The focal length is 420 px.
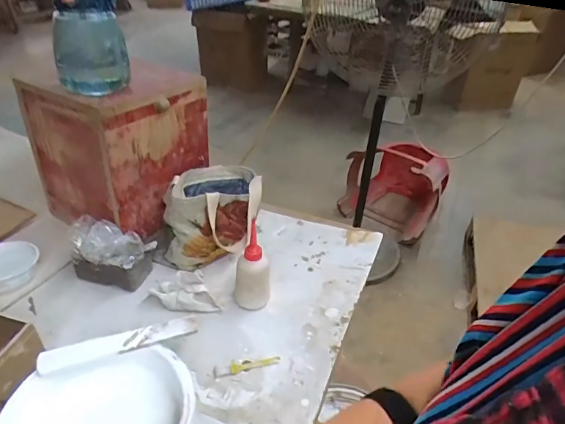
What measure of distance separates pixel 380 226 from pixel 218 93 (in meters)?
1.322

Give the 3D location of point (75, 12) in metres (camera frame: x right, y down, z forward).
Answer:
(-0.326, -0.313, 0.667)

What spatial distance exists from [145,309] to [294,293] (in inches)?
10.40

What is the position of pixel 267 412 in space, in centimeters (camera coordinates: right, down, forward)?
(-2.0, 28.1, 59.4)

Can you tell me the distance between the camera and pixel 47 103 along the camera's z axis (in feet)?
2.420

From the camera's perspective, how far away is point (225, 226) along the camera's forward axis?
81.5 cm

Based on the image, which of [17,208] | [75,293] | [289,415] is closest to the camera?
[289,415]

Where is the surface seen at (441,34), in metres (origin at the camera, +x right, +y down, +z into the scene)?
(0.622, -0.695, 1.660)

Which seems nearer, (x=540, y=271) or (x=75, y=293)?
(x=540, y=271)

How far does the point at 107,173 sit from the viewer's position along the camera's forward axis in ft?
2.422

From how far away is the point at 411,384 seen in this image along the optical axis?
1447 millimetres

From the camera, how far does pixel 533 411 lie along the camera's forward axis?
0.181 m

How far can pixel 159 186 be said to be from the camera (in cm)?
83.3

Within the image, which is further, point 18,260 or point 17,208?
point 17,208

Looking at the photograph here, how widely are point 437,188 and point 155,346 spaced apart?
1642 mm

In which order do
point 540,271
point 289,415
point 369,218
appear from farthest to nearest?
point 369,218 > point 289,415 > point 540,271

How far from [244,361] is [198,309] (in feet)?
0.414

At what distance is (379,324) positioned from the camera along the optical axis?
160.6 centimetres

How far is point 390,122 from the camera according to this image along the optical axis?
280.4cm

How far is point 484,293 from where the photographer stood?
1642 mm

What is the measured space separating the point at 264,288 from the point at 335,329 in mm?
137

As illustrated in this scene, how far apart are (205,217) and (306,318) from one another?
0.258 meters

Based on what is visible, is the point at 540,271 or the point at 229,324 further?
the point at 229,324
